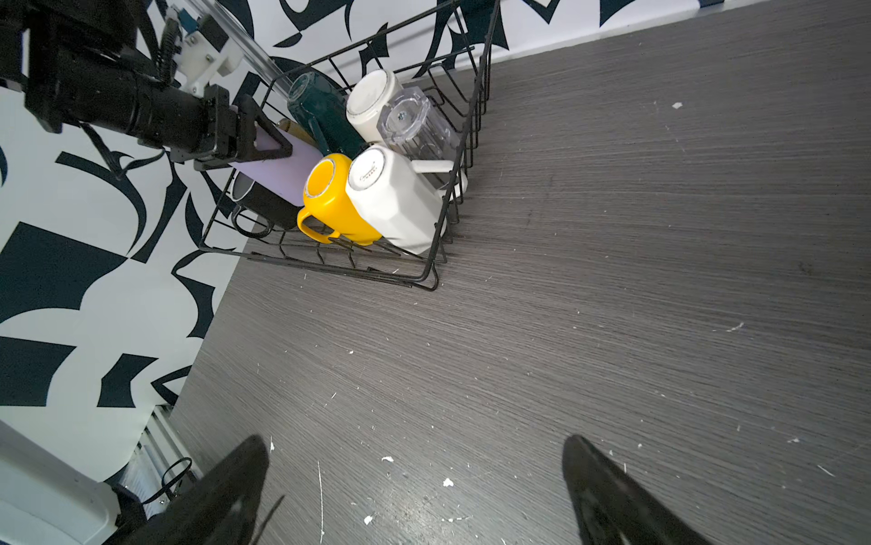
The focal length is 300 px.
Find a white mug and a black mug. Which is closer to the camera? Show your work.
White mug: at (397, 201), depth ~ 29.7 cm
Black mug: at (252, 197), depth ~ 45.6 cm
Compare the depths: 29.7 < 45.6
Closer: white mug
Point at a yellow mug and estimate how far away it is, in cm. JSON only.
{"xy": [325, 197], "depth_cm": 34.7}
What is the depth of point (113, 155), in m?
0.516
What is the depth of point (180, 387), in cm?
64.6
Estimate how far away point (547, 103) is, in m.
0.393
